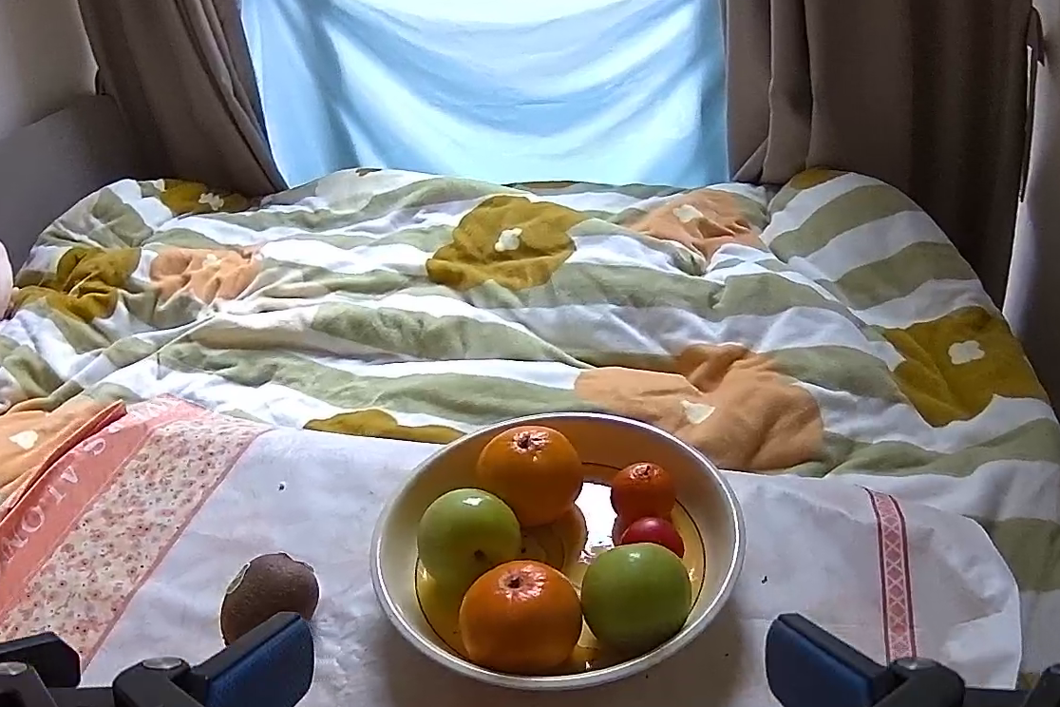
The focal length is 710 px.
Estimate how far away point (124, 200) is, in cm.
129.8
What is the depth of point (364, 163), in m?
1.63
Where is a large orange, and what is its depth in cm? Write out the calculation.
Location: (520, 616)
Endpoints: (459, 616), (581, 616)
Apparent size = 581 - 459 = 122 px
True size ≈ 5.7 cm
Depth = focal length × true size / apparent size = 710 × 5.7 / 122 = 33.2 cm
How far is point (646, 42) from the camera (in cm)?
131.3
